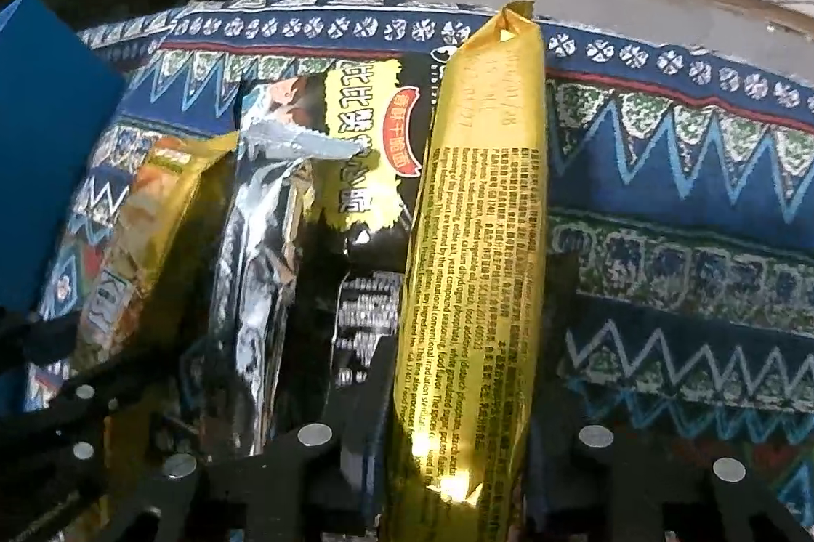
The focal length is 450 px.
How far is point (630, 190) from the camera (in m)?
0.155
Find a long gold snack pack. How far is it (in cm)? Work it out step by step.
Position in the image: (474, 279)
Endpoints: (396, 352), (537, 366)
Apparent size = √((537 - 396)² + (366 - 352)²) = 142 px
Real size ≈ 3.0 cm
Distance from the camera = focal length × real size / apparent size = 450 × 3.0 / 142 = 9.5 cm
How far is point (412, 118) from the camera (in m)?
0.149
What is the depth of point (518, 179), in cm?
10.5
